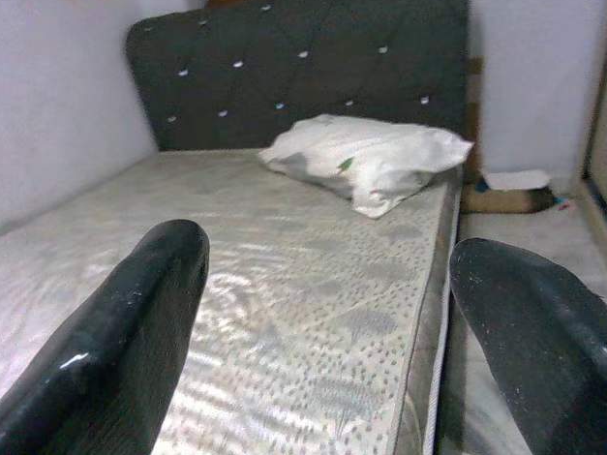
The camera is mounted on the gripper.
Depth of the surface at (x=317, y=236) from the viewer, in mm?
920 mm
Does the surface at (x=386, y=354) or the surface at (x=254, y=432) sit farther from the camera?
the surface at (x=386, y=354)
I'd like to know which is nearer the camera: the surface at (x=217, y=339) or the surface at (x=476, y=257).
the surface at (x=476, y=257)
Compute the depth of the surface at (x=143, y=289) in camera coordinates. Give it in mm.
70 mm
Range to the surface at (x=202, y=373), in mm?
609 mm
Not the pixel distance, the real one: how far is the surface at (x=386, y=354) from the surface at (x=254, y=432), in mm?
218 mm
